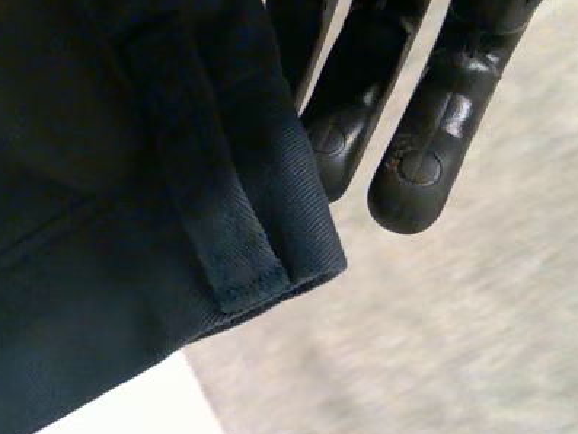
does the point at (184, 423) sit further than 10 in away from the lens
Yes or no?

yes

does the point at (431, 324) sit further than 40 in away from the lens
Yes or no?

no

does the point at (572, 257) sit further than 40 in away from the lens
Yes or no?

no

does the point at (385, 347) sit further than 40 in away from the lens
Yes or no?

no

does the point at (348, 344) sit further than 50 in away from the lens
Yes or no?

no

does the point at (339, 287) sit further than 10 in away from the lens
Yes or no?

yes

